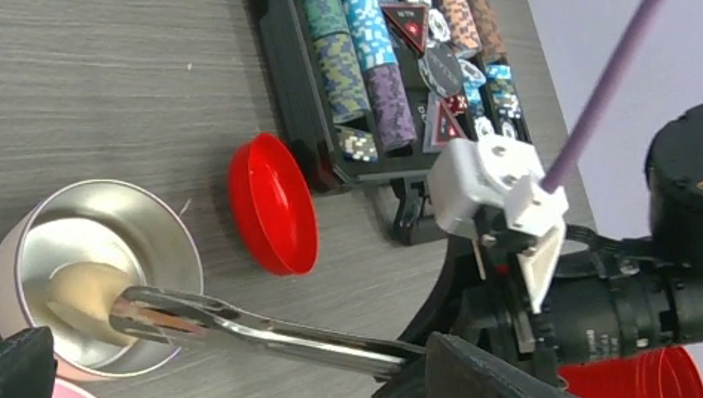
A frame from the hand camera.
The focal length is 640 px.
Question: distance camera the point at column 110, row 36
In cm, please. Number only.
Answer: 46.7

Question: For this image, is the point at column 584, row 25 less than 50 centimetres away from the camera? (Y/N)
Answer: N

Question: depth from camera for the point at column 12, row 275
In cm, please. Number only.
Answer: 31.1

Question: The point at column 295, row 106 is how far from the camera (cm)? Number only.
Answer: 55.1

